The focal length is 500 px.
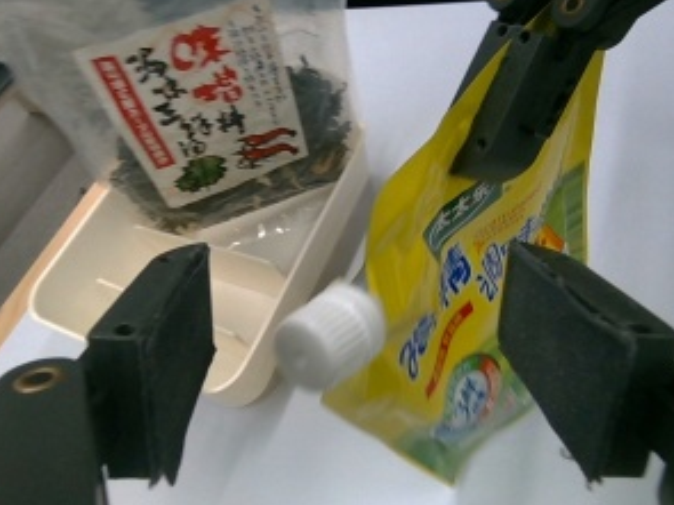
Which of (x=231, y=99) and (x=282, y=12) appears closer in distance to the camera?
(x=282, y=12)

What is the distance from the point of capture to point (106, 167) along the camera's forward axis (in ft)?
0.956

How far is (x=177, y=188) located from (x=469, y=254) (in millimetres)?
221

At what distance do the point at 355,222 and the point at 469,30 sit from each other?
0.234m

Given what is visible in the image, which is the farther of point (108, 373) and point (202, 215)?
point (202, 215)

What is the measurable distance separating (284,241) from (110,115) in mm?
161

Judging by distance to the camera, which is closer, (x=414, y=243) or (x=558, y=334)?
(x=558, y=334)

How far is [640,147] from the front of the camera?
0.352 meters

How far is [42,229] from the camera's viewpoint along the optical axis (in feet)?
4.731

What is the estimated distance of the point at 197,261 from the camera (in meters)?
0.093

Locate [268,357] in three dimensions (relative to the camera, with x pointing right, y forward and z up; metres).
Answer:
(-0.043, 0.303, -0.064)

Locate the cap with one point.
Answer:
(330, 334)

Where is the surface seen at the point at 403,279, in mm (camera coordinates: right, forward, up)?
(18, 139, -8)

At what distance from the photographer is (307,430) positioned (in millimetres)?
301

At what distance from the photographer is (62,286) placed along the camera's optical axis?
0.311 metres

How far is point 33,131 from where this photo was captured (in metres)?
1.764

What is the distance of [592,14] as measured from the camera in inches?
4.48

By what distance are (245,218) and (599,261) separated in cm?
24.1
